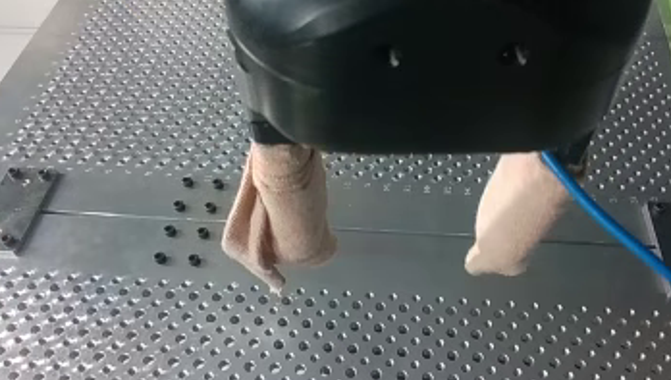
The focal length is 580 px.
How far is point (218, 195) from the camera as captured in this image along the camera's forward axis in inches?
22.77

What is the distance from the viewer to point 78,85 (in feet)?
2.280

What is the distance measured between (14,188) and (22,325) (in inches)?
6.07

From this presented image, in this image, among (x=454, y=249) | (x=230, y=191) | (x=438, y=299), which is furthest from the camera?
(x=230, y=191)

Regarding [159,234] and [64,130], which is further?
[64,130]

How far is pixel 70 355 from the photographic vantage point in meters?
0.478

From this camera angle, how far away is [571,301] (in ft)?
1.595

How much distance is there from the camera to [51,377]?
0.466m

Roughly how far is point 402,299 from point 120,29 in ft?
1.691

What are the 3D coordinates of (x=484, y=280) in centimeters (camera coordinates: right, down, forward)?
(13.0, 7.9, 50.2)

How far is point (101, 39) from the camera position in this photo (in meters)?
0.751

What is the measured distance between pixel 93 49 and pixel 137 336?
0.408 meters

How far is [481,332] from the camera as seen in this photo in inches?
18.57

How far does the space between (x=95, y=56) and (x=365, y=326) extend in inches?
19.04

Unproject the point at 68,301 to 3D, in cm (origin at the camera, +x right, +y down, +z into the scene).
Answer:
(-22.5, 9.5, 50.9)

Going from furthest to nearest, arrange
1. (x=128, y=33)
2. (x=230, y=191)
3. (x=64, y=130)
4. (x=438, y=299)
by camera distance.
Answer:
(x=128, y=33) > (x=64, y=130) > (x=230, y=191) > (x=438, y=299)

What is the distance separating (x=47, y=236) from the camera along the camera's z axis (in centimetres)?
55.5

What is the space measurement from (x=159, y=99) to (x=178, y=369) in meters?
0.330

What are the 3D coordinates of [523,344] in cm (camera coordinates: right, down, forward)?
(15.2, 12.5, 46.4)

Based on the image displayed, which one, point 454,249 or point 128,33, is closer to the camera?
point 454,249

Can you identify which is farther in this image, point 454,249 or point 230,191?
point 230,191

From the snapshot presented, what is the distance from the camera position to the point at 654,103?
2.107 feet

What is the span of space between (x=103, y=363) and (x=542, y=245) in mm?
385
